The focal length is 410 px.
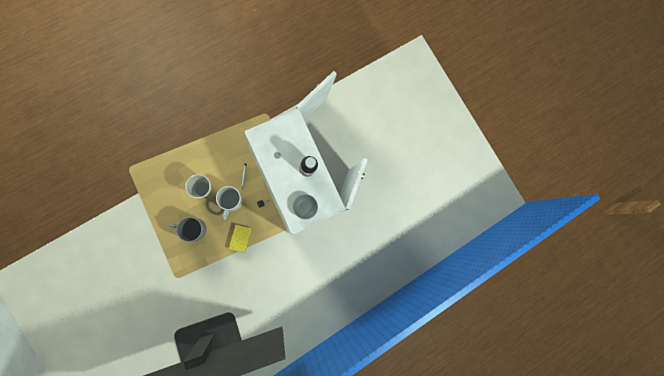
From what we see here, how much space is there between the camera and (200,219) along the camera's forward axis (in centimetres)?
150.5

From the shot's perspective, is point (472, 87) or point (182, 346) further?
point (472, 87)

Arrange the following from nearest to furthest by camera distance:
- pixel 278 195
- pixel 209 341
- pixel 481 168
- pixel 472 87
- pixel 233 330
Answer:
pixel 278 195 → pixel 209 341 → pixel 233 330 → pixel 481 168 → pixel 472 87

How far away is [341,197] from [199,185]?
534 millimetres

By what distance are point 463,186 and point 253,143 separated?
891 mm

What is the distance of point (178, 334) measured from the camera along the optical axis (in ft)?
4.818

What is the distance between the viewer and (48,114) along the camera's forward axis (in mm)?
2283

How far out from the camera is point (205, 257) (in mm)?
1516

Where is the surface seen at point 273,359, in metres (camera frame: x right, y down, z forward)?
(-0.150, 0.442, 1.057)

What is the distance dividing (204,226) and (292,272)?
1.197ft

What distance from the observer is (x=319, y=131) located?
63.99 inches

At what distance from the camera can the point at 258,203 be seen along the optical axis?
1.559 m

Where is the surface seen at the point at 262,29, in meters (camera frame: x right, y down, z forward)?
(-0.422, -0.965, 2.503)

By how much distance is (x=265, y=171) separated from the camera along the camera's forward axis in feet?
4.249

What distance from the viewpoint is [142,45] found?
239.2 centimetres

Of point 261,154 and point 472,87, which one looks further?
point 472,87

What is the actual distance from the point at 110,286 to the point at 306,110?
0.935 metres
